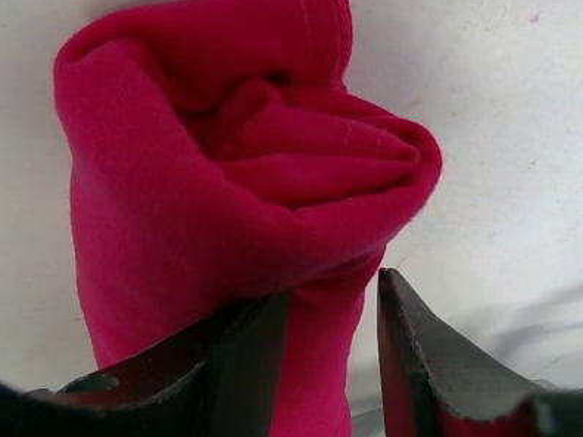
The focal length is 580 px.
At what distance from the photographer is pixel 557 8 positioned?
15.3 cm

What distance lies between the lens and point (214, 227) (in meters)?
0.101

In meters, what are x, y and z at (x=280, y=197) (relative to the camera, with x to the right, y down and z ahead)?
(-0.002, -0.004, 0.108)

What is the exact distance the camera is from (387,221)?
111 millimetres

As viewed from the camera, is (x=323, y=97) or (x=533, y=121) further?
(x=533, y=121)

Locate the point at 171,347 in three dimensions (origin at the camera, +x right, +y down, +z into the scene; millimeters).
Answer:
(-19, 20, 93)

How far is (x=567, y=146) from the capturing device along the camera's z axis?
0.205 meters

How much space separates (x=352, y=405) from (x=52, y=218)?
212 mm

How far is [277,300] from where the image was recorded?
0.129m

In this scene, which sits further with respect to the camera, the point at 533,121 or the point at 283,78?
the point at 533,121

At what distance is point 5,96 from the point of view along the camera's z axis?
117 millimetres

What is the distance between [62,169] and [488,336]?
254mm

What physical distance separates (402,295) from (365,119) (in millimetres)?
38

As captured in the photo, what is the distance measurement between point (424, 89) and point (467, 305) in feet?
0.482

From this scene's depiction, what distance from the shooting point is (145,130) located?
10.1 centimetres

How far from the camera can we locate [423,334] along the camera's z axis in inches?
3.77

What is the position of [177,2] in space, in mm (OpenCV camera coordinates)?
(-22, -43, 115)

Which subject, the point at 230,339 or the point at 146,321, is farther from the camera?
the point at 146,321

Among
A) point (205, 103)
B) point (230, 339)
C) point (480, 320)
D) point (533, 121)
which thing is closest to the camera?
point (230, 339)

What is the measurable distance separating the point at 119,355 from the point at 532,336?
0.285 m

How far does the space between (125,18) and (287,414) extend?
0.358 feet

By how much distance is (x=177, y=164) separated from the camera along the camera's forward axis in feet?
0.329

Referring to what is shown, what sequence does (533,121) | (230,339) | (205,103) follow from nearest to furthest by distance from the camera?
(230,339), (205,103), (533,121)
